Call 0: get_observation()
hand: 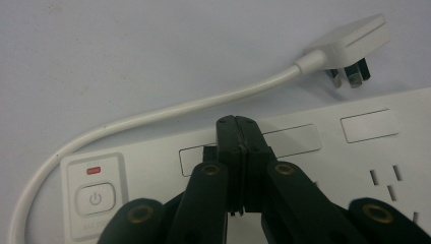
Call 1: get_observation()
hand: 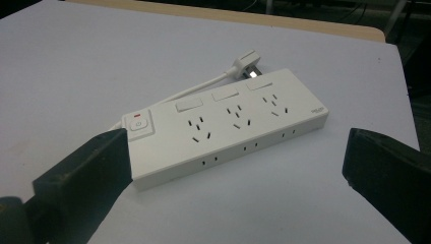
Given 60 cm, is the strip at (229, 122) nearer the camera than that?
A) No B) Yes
B)

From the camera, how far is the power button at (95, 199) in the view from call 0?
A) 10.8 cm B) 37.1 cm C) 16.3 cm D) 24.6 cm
A)

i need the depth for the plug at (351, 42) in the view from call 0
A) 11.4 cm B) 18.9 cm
A)

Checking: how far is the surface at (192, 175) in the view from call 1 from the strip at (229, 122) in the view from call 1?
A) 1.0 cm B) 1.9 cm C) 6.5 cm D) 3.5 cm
C)

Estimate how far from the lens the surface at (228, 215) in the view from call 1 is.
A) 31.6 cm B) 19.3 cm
B)

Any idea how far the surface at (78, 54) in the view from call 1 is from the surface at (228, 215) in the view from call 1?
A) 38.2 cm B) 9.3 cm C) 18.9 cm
A)

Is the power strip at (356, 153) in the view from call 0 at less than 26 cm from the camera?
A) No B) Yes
B)

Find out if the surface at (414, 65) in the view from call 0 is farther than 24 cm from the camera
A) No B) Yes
A)

